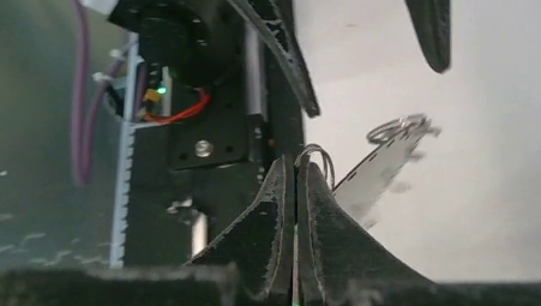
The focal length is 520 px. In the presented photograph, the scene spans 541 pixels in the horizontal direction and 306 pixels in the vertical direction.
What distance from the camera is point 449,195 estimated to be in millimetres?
377

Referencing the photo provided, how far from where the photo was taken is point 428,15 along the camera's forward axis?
0.164m

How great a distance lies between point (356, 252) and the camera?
0.276ft

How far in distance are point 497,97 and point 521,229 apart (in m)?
0.104

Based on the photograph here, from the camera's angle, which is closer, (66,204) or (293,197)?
(293,197)

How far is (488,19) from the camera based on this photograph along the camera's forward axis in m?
0.419

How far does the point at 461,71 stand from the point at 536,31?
2.79 inches

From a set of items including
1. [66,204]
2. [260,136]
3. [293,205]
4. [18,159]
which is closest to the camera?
[293,205]

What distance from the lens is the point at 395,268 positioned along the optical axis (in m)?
0.079

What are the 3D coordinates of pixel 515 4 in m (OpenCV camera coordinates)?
(0.208, -0.126, 0.419)

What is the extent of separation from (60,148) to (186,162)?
0.132 meters

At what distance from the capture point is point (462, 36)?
1.381 ft

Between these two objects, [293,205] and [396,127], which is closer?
[293,205]

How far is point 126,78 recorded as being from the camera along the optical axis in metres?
0.497

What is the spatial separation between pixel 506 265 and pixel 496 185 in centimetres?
5.7

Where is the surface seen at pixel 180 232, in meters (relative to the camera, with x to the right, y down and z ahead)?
(-0.070, 0.062, 0.421)

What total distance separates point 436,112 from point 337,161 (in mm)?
87

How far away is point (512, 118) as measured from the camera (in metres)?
0.384

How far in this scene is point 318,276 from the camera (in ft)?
0.240

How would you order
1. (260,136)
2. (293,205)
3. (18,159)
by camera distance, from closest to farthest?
(293,205) → (260,136) → (18,159)

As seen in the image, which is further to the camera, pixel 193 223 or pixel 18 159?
pixel 18 159

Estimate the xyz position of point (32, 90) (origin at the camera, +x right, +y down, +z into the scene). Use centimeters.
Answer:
(-23.4, -6.3, 52.2)

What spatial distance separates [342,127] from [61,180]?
0.826 feet
